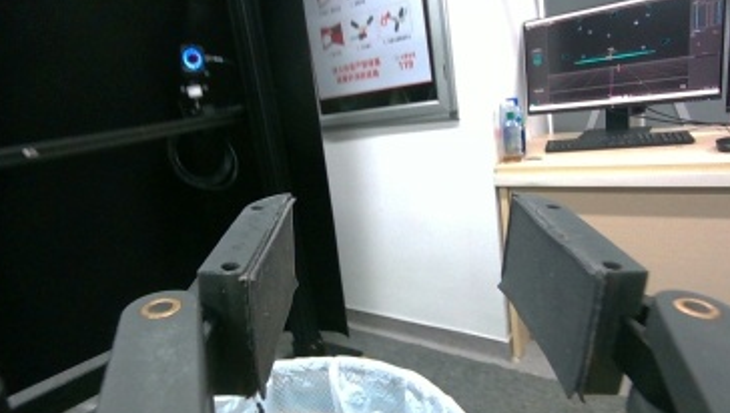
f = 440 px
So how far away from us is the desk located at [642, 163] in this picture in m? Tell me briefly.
About 1.23 meters from the camera.
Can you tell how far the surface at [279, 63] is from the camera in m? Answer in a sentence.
It's 1.49 meters away.
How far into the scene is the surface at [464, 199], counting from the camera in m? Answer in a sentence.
It's about 1.52 meters away.
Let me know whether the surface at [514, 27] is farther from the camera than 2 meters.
no
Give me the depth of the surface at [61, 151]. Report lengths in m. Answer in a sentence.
It's about 1.07 meters away.
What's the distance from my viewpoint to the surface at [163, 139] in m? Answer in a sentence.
The depth is 1.34 meters.
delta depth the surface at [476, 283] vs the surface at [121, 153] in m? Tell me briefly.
About 0.37 meters.
